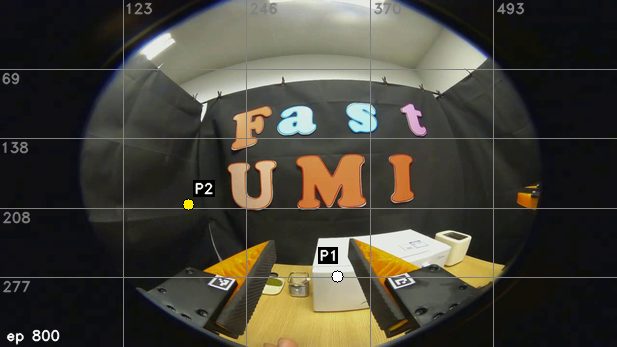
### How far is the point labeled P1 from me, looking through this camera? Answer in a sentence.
The depth at the point labeled P1 is 29.9 cm.

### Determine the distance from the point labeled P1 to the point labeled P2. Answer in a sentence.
The point labeled P1 and the point labeled P2 sit about 90.6 cm from each other.

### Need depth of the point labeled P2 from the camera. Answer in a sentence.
The point labeled P2 is at a depth of 71.9 cm.

